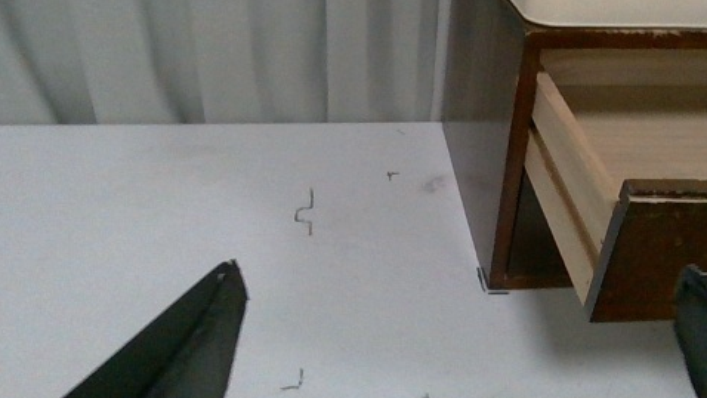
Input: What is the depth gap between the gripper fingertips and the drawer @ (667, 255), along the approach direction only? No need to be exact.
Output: approximately 12 cm
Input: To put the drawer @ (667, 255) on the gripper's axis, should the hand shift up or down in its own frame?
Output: down
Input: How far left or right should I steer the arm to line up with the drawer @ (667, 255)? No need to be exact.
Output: right 11 cm
